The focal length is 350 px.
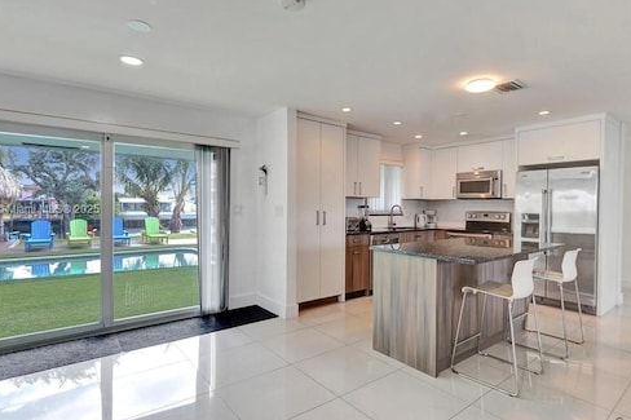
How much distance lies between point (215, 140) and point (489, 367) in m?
3.76

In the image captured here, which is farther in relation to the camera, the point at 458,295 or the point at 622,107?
the point at 622,107

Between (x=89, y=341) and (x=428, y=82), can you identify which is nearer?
(x=428, y=82)

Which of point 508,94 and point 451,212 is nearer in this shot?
point 508,94

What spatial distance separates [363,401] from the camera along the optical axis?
237cm

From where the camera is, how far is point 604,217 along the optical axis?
13.0ft

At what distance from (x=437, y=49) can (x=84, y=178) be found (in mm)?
3641

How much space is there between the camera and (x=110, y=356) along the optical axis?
3.28m

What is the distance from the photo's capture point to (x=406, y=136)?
553 centimetres

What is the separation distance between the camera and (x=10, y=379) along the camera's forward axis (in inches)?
114

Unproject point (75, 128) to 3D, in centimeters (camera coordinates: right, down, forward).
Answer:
(-232, -80, 363)

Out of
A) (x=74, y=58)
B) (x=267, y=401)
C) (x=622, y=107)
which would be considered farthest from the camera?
(x=622, y=107)

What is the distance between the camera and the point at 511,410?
2.17 meters

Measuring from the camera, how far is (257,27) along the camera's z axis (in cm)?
225

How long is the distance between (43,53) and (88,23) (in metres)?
0.80

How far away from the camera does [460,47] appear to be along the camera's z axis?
2.36m

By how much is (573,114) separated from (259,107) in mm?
3773

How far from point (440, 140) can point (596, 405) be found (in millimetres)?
4384

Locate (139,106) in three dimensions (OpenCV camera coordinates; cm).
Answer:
(-187, -111, 392)

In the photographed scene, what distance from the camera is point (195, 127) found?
4272 mm

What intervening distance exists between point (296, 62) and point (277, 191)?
6.13ft

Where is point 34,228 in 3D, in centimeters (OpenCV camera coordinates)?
(-269, 18, 363)

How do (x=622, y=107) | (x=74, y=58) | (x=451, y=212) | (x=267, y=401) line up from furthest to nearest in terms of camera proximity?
(x=451, y=212), (x=622, y=107), (x=74, y=58), (x=267, y=401)
